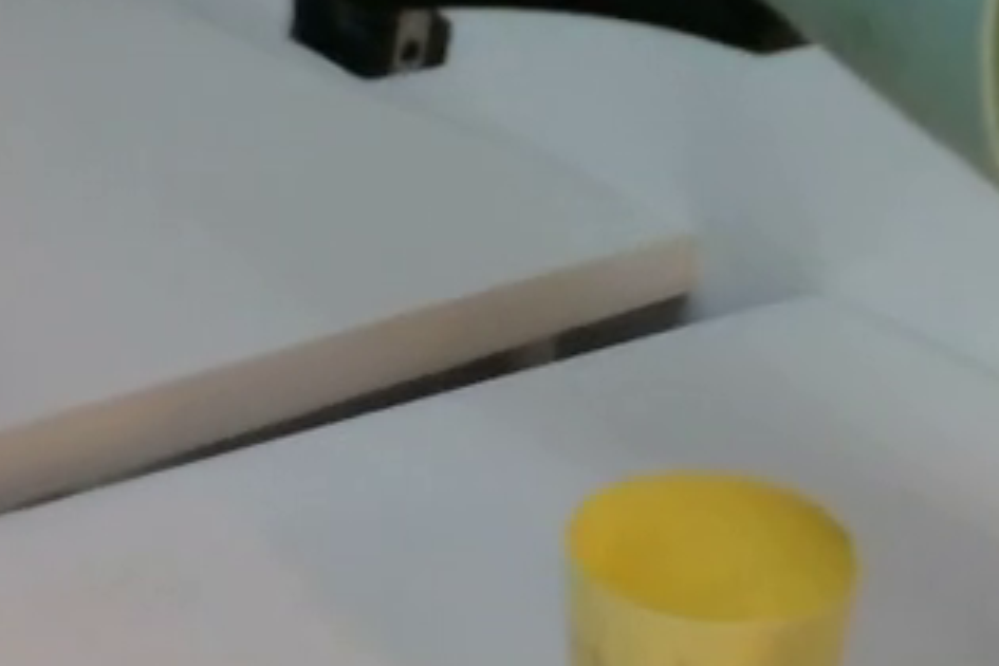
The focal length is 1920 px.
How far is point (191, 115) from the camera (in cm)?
99.5
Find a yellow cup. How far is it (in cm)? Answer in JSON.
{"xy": [711, 581], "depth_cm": 53.0}
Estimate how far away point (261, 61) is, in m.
1.088
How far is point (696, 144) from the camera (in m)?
0.919
